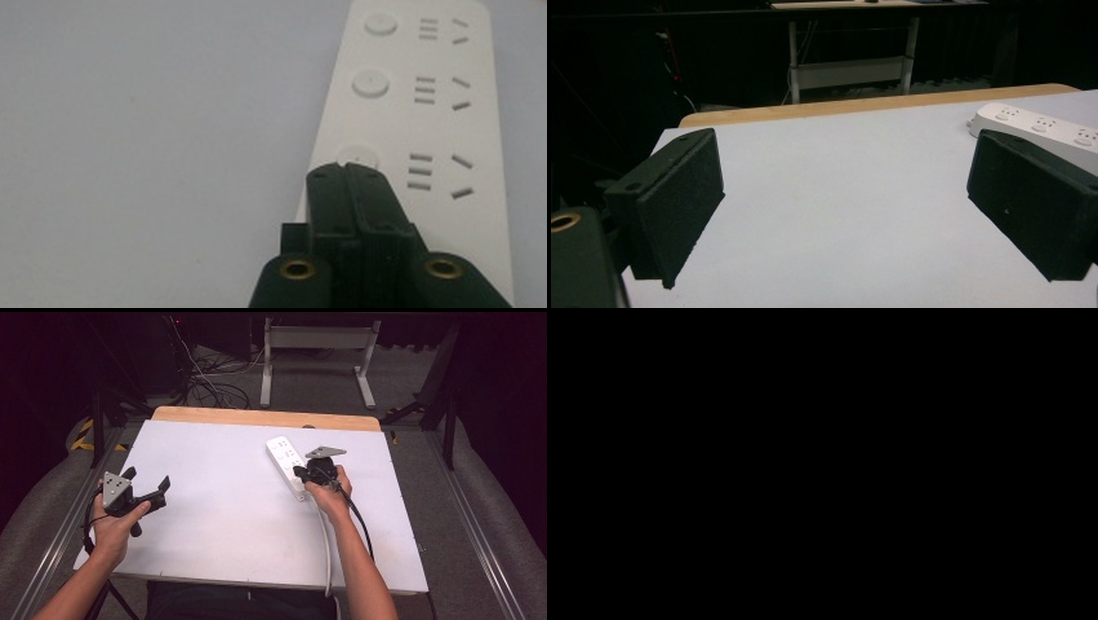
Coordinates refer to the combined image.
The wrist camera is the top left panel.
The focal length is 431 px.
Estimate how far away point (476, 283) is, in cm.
6.6
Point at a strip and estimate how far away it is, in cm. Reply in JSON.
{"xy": [415, 132], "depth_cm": 16.5}
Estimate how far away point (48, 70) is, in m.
0.25
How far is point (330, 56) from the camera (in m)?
0.25
